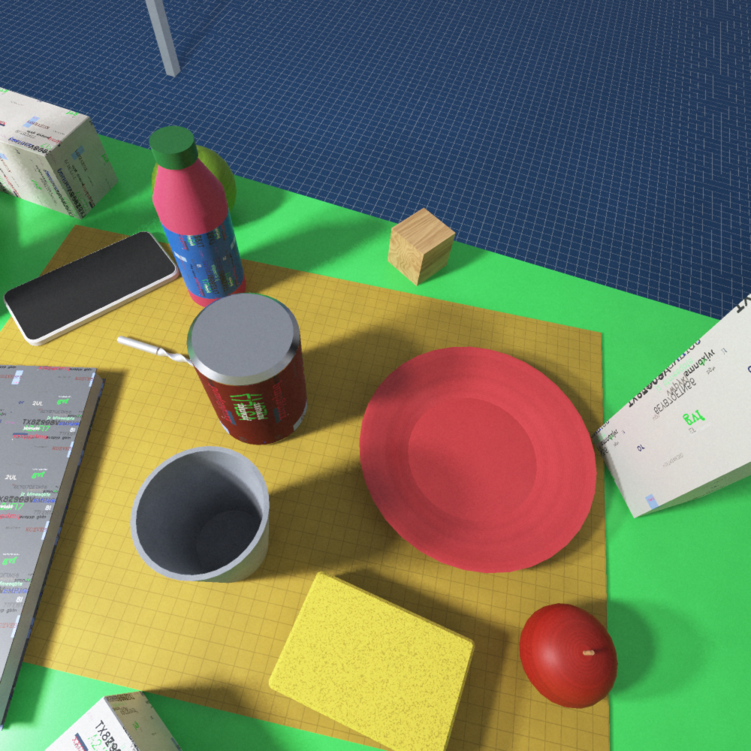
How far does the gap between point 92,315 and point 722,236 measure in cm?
165.0

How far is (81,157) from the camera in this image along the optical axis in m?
0.496

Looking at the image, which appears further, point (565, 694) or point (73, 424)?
point (73, 424)

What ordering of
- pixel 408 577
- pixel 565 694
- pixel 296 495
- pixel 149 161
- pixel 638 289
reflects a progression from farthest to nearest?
pixel 638 289
pixel 149 161
pixel 296 495
pixel 408 577
pixel 565 694

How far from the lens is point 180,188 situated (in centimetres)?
36.9

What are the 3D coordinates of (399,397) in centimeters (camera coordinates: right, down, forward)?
(2.1, 1.9, 42.9)

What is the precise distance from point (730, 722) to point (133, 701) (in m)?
0.388

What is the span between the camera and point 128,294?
1.542 ft

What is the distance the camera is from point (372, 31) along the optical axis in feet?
6.182

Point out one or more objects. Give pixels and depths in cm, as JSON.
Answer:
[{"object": "plate", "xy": [478, 459], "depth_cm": 41.8}]

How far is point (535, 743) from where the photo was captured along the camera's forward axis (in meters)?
0.329

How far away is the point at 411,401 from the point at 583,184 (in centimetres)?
140.0

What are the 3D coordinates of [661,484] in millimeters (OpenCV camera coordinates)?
(206, 79, 367)

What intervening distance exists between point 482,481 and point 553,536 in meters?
0.066

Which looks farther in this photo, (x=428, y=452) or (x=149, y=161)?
(x=149, y=161)

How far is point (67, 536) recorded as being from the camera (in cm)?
37.2

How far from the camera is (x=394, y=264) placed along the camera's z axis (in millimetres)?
519

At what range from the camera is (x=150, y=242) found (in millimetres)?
502
